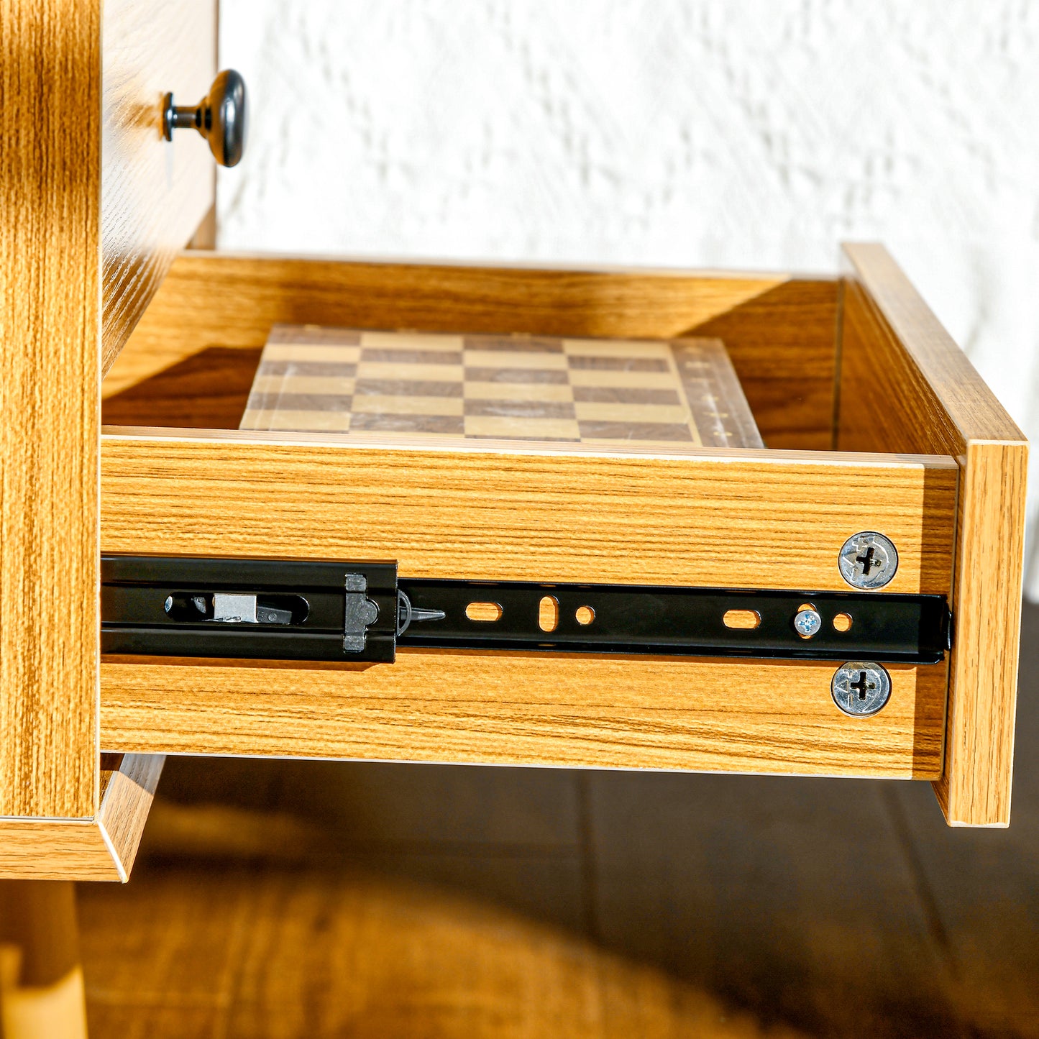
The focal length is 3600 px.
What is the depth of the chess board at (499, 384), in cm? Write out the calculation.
Edges: (252, 381), (746, 397)
Physical size ≈ 14.5 cm
Size in pixels = sqrt((746 - 252)^2 + (397 - 381)^2) = 494 px
Distance = focal length * physical size / size in pixels = 3600 * 14.5 / 494 = 105.7 cm
